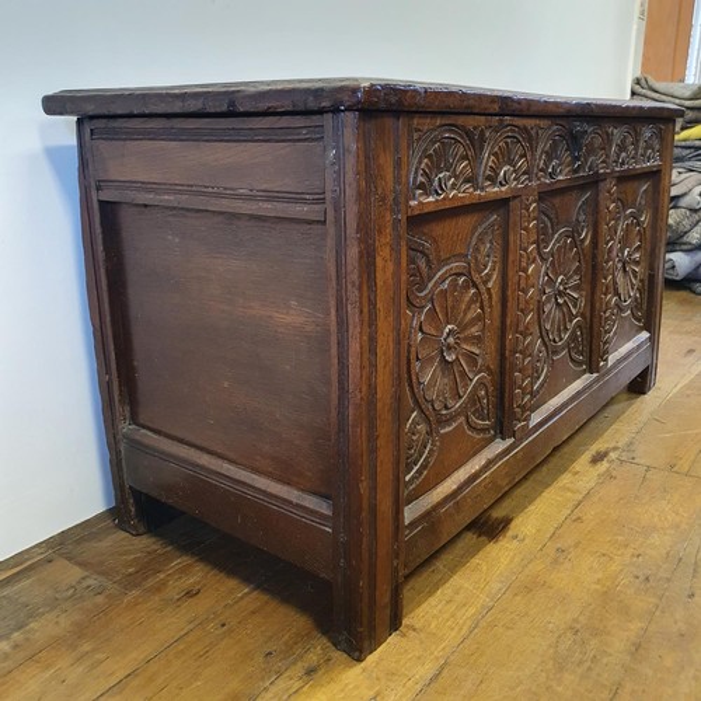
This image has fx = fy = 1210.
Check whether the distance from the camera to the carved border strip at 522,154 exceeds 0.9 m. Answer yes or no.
yes

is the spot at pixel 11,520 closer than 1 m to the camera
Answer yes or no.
no

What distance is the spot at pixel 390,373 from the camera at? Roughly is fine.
roughly 1.8 m

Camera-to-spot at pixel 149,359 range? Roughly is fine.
roughly 2.1 m

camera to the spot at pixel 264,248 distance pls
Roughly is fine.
roughly 1.8 m

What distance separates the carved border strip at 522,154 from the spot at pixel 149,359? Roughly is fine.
roughly 0.7 m

